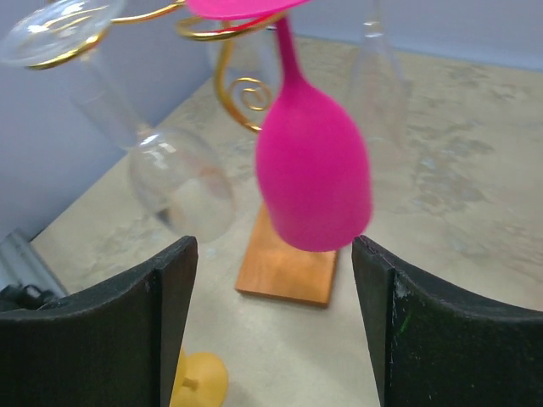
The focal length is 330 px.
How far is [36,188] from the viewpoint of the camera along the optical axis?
0.629 meters

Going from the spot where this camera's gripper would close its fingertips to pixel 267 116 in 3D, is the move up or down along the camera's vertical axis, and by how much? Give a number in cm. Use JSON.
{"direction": "up", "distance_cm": 7.1}

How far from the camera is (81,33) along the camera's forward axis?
15.7 centimetres

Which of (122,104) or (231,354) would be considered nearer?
(231,354)

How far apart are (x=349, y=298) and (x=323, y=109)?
275 millimetres

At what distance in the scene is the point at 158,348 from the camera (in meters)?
0.102

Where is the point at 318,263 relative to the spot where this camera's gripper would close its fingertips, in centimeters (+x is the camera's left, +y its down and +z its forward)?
(-5.2, 5.2, 26.2)

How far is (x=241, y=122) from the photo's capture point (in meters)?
0.320

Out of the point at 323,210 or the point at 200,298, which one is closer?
the point at 323,210

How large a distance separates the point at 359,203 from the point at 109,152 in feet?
2.105

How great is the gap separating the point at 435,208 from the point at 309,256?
0.178 metres

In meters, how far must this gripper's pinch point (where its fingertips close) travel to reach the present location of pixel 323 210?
0.070

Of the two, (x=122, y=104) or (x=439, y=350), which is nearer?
(x=439, y=350)

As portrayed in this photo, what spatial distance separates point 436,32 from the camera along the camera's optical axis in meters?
0.607

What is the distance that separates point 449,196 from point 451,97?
0.199 metres

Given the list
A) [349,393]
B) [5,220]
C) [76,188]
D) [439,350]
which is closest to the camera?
[439,350]

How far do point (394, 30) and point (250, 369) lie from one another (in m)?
0.661

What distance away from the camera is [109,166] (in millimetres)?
716

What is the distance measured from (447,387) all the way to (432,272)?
1.153ft

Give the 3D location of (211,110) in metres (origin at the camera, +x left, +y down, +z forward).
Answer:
(0.137, -0.204, 0.698)

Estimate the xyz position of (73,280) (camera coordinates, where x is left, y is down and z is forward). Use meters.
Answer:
(0.329, 0.117, 0.533)

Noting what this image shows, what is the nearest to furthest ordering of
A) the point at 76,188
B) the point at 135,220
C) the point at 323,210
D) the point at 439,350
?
the point at 439,350, the point at 323,210, the point at 135,220, the point at 76,188

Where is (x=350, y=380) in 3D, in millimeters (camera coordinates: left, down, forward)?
(-78, 182, 348)

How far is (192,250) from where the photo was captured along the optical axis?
142 mm

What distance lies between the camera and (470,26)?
1.854 feet

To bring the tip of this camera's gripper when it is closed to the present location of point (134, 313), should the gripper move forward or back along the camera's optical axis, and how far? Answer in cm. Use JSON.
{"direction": "back", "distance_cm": 6.4}

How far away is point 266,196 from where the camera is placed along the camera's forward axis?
22.4 cm
